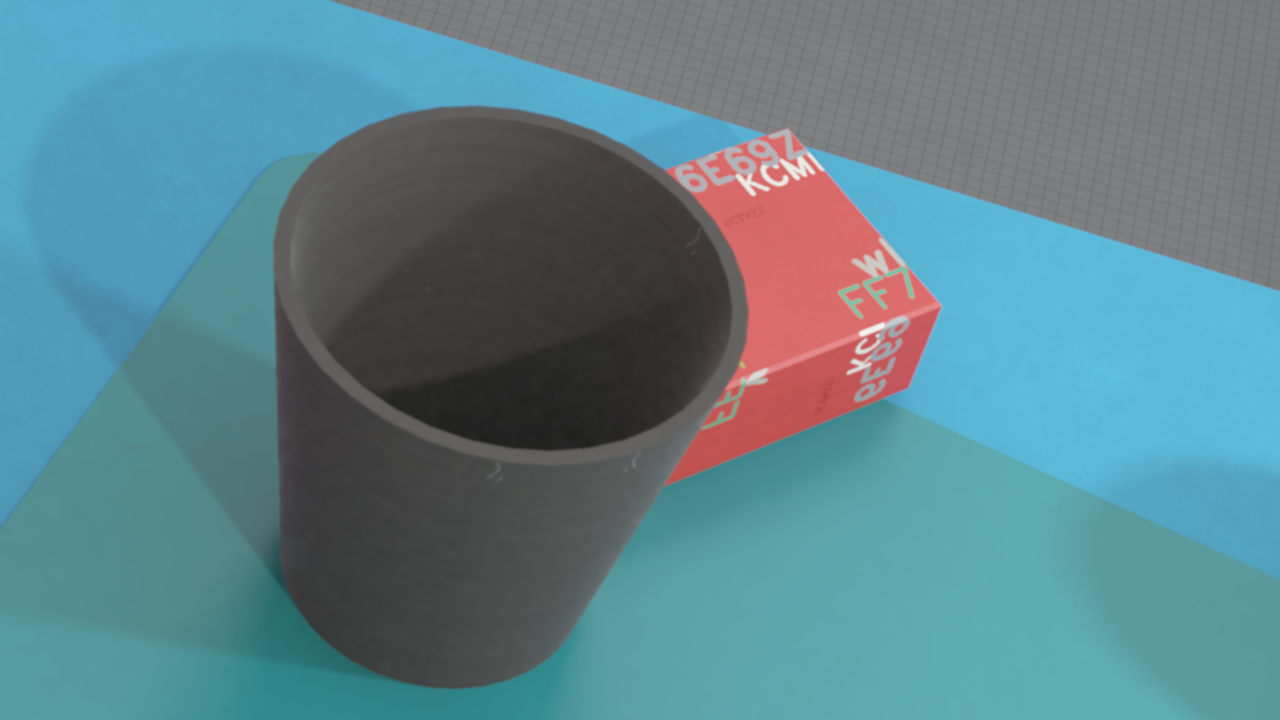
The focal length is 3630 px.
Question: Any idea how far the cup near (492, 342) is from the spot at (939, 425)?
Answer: ~103 millimetres

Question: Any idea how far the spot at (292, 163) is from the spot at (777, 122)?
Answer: ~1188 millimetres

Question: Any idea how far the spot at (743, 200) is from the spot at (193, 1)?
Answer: ~130 millimetres

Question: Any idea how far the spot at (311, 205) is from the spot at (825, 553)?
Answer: ~134 millimetres

